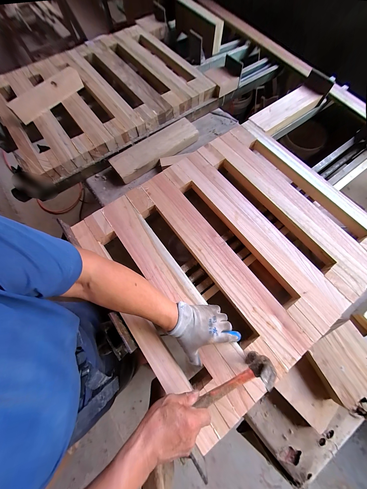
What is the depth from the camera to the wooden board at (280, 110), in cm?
72.0
